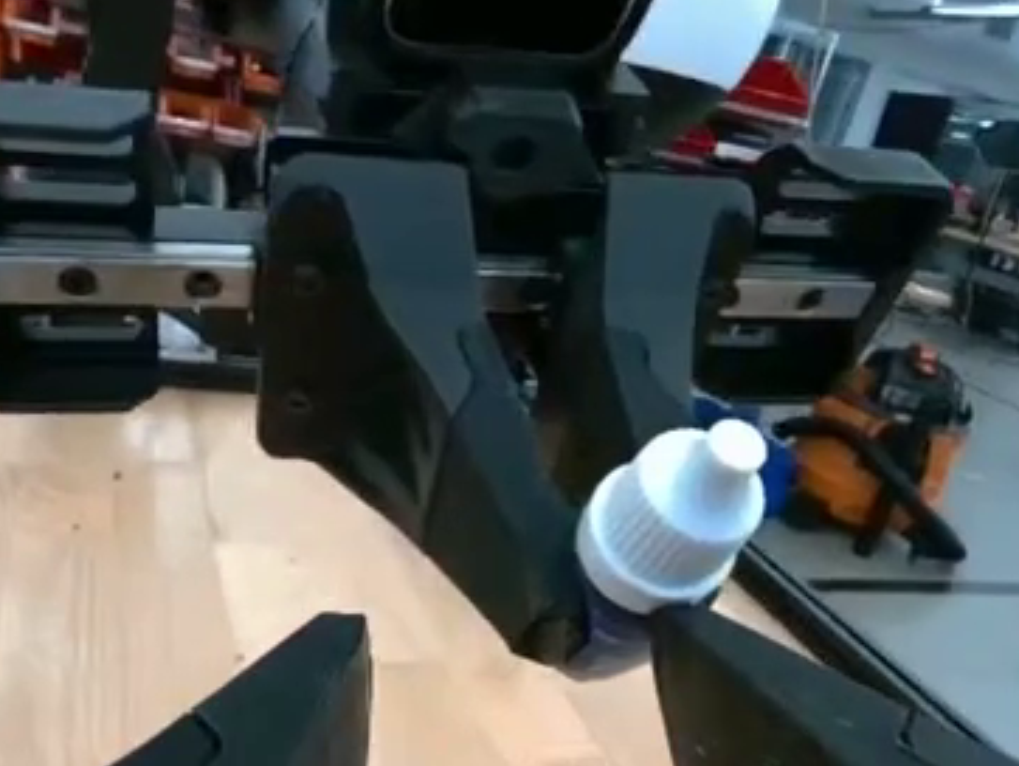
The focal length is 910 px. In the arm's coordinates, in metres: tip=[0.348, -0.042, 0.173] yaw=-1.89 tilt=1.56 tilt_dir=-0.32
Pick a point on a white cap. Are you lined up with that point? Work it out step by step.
White cap: at (676, 525)
Spot straight below the gripper: (516, 634)
Offset right in the image ≈ 0.011 m
Offset up in the image ≈ -0.011 m (measured parallel to the ground, though from here the point appears above the landing spot)
Image right, in the arm's axes = (cos(yaw), sin(yaw)) = (cos(-1.89), sin(-1.89)) = (-0.314, -0.949)
Image up, in the arm's axes = (-sin(yaw), cos(yaw)) = (0.949, -0.314)
Move = offset right · image right + offset up · image up = 0.011 · (-0.314, -0.949) + (-0.011) · (0.949, -0.314) = (-0.014, -0.007) m
Goal = tip + move = (0.348, -0.042) + (-0.014, -0.007) = (0.334, -0.049) m
Distance to move = √((-0.014)² + (-0.007)²) = 0.016 m
Lined up (within 0.02 m)? 0.016 < 0.02, so yes
